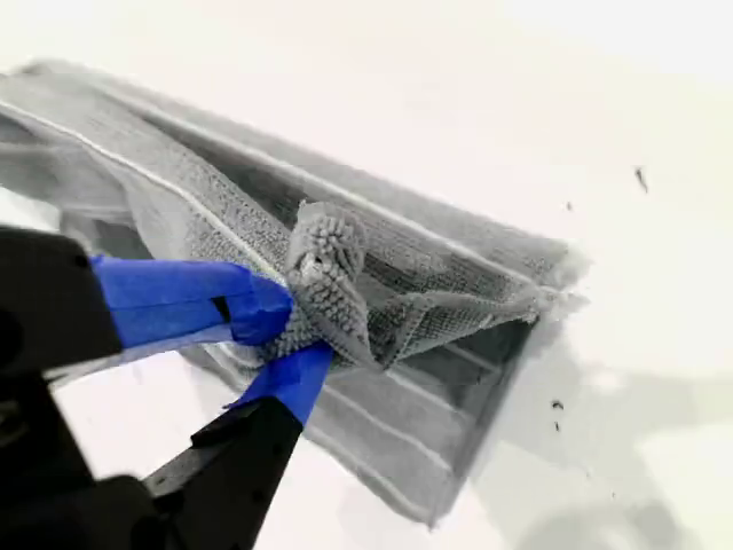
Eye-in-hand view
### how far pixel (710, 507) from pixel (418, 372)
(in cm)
Roughly 10.7 cm in a straight line.

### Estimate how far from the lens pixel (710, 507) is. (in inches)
Maybe 6.7 in.

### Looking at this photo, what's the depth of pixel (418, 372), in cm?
20.8 cm or so.

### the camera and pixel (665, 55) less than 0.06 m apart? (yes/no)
no

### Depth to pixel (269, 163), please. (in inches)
It's 9.2 in away.

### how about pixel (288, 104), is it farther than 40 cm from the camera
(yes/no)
no

